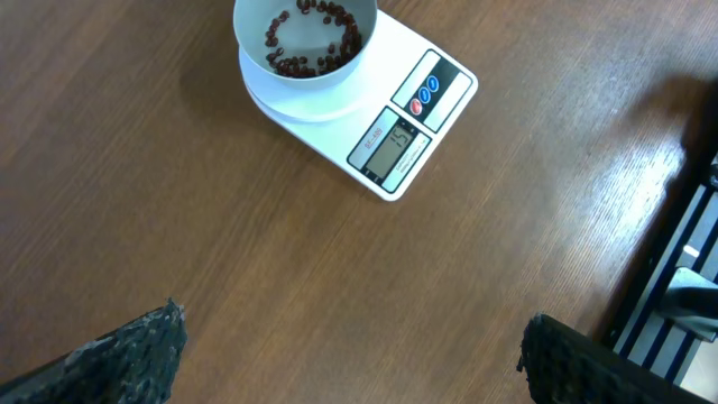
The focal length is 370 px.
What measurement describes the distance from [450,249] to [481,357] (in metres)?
0.102

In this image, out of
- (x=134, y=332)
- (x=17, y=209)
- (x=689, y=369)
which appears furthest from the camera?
(x=17, y=209)

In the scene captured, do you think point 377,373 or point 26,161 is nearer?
point 377,373

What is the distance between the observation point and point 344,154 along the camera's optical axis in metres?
0.344

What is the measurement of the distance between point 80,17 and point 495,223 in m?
0.503

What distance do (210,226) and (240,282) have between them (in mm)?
64

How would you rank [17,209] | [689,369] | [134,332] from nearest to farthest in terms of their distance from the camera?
1. [134,332]
2. [689,369]
3. [17,209]

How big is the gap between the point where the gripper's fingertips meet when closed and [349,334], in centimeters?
26.2

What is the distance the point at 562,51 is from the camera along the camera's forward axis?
0.377 meters

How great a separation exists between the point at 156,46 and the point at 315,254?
288 millimetres

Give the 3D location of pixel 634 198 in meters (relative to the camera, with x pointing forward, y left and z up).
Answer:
(0.352, -0.268, 0.005)

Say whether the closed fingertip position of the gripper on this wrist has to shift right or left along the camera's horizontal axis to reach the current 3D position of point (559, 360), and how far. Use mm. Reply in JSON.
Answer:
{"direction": "right", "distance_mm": 47}

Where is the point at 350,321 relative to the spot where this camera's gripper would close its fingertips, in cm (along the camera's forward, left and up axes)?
(24.7, 0.8, -7.8)

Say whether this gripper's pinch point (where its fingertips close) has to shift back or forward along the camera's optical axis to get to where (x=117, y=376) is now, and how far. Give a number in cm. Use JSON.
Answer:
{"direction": "back", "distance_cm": 2.6}

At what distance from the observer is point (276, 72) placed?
336mm

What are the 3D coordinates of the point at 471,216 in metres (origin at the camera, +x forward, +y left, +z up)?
(0.354, -0.109, -0.013)

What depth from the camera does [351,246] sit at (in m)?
0.353

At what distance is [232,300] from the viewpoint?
1.146 feet

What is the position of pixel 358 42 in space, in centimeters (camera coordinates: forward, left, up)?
(33.7, 0.1, 14.9)

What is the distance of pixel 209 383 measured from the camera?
1.110 feet

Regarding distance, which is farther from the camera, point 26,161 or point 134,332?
point 26,161

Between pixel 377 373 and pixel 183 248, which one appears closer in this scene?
pixel 377 373

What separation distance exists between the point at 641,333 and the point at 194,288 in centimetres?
41.0

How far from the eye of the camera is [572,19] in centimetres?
38.2

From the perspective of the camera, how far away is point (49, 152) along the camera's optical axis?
0.381m

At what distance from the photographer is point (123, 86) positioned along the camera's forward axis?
1.276ft

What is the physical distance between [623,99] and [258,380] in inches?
17.87
